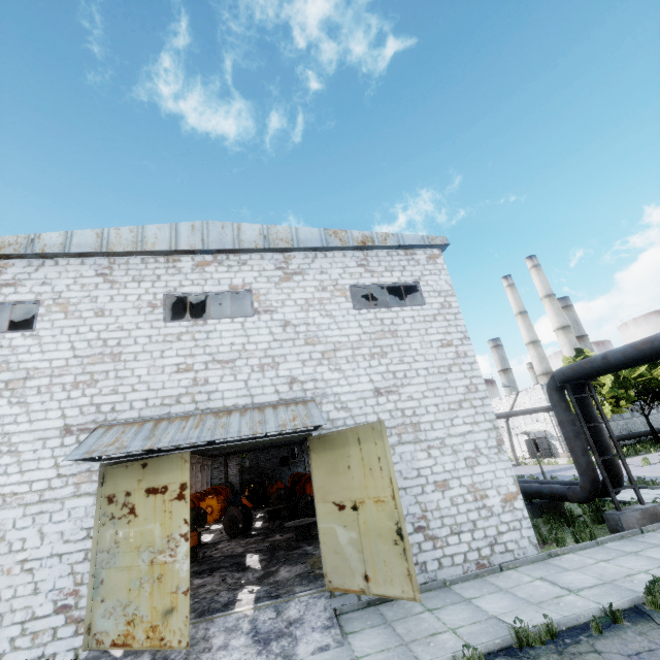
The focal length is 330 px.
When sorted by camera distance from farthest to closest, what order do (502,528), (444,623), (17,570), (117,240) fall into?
(117,240)
(502,528)
(17,570)
(444,623)

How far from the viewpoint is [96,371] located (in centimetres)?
973

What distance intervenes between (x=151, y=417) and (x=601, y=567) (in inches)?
494

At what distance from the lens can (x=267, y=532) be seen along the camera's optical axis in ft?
59.0

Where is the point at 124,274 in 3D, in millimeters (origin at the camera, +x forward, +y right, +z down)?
(11047, -6887, -1847)

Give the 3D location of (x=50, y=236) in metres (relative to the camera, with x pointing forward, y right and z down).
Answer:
(10.81, -9.17, -3.06)

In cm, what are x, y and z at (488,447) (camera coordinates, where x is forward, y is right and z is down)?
(1088, 522, 386)

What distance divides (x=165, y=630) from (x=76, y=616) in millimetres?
2486

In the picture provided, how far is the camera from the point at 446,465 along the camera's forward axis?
34.1 feet

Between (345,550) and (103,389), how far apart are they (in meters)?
8.09

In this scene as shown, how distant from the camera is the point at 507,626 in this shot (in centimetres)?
593

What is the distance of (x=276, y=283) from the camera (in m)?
11.9

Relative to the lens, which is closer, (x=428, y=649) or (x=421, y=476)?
(x=428, y=649)

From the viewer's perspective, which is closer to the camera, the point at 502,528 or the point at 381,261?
the point at 502,528

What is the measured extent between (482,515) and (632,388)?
34062 millimetres

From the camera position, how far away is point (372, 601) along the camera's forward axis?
8289 mm

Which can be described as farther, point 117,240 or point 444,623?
point 117,240

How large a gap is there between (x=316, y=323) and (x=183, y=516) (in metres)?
6.67

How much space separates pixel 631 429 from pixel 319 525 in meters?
45.4

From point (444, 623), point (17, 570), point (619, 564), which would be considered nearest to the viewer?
point (444, 623)

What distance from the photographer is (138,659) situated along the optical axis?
7008mm

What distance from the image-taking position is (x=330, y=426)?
10273mm

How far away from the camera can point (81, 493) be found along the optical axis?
28.0 feet
